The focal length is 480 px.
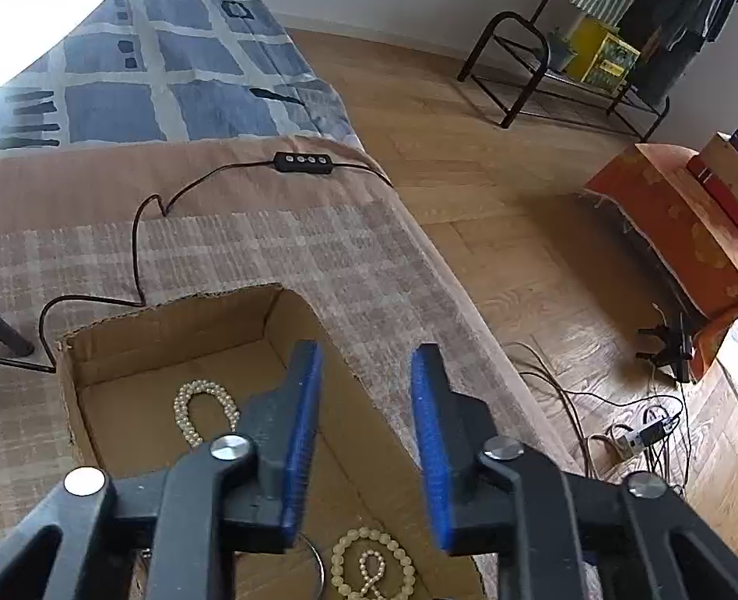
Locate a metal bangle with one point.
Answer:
(311, 596)

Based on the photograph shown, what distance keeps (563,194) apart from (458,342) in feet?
4.29

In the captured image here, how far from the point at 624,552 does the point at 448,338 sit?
0.38m

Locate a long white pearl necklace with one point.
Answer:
(202,404)

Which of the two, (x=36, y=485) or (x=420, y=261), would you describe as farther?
(x=420, y=261)

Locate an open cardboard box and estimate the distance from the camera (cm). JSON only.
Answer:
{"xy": [89, 358], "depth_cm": 26.3}

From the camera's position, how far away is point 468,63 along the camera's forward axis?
1747mm

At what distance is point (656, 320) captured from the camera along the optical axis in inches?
51.32

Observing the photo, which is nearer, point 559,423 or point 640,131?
point 559,423

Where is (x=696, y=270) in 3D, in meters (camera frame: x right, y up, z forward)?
(1.044, 0.058, 1.275)

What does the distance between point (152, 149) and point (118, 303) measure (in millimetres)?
191

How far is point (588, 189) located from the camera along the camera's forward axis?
152.2cm

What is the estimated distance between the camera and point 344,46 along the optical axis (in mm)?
1567

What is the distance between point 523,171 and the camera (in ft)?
4.95

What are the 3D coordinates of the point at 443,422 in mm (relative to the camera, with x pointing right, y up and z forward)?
(14, -24, 90)

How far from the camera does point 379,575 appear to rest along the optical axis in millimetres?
280

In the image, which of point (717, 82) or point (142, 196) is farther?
point (717, 82)

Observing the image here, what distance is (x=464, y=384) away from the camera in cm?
41.5

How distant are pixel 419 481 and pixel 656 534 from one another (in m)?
0.24

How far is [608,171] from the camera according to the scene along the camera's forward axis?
1.45 m
